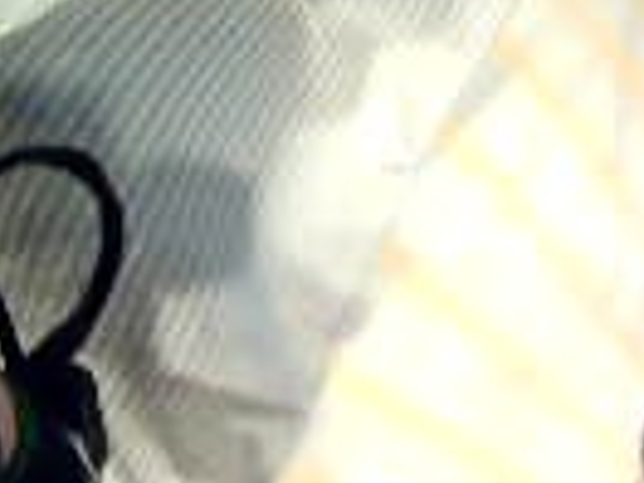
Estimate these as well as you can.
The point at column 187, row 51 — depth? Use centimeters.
14.5 cm
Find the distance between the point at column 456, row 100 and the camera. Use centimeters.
16.4 cm
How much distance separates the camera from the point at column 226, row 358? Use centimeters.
16.4 cm
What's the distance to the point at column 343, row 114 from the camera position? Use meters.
0.157 m
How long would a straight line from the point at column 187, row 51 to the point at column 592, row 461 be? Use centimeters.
34.2 cm
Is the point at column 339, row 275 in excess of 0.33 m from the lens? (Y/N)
N
